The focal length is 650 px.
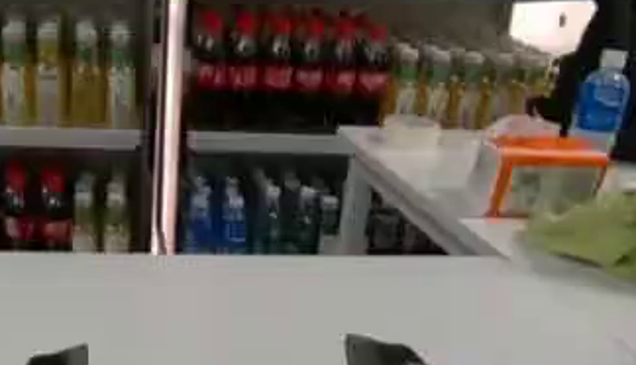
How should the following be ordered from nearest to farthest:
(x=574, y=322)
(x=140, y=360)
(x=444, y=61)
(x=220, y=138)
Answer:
(x=140, y=360), (x=574, y=322), (x=220, y=138), (x=444, y=61)

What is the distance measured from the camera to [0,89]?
1.227 metres

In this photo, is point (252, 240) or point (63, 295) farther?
point (252, 240)

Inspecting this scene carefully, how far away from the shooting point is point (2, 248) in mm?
1309

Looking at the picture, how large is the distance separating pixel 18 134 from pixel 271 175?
613mm

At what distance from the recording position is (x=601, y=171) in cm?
90.4

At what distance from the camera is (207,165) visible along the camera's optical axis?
1.585m

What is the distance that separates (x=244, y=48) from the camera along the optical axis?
135.9 centimetres

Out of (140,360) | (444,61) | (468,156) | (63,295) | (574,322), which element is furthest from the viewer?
(444,61)

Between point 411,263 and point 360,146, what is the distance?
0.490 m

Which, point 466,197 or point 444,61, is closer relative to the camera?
point 466,197

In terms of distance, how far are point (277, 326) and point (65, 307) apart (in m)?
0.178

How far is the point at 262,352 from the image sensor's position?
0.498 m

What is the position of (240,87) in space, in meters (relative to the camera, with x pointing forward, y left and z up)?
(1.372, 0.166, 0.199)

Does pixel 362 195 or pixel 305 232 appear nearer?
pixel 362 195

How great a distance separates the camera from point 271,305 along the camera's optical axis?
1.866 ft

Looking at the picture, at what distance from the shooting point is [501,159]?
87.1cm

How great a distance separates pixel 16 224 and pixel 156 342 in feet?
3.130

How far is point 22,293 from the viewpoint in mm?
516

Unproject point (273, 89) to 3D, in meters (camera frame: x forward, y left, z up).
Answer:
(1.390, 0.098, 0.196)

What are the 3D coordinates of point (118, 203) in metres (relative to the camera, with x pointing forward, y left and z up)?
(1.350, 0.428, -0.043)

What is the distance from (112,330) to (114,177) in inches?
40.39

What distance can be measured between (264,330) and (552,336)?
25.5cm
